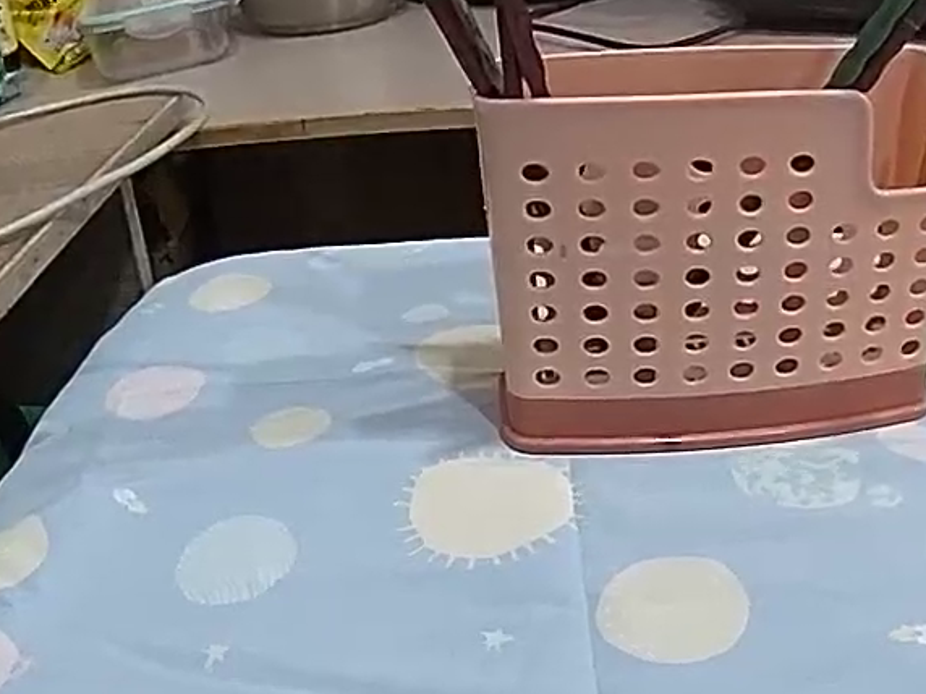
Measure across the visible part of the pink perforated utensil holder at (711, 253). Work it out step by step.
Physical span ≈ 16.0 cm
Edge pixels: (713, 45), (738, 444)
Span in the image = √((738 - 713)² + (444 - 45)²) = 400 px
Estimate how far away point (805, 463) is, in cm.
37.6
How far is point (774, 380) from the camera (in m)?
0.38
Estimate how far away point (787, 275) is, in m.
0.35
